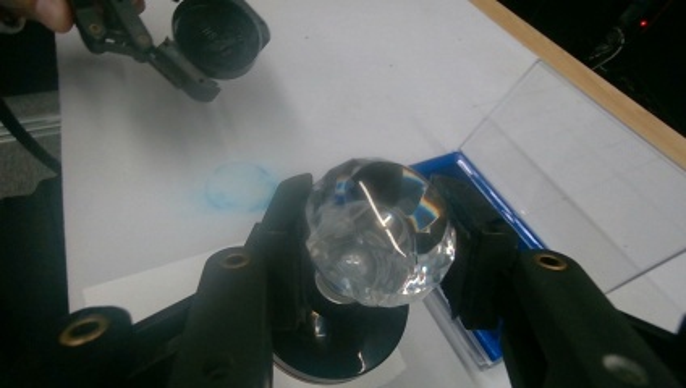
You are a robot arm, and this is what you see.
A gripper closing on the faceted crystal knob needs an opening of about 3.4 cm.
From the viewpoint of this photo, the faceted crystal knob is 7.9 cm away.
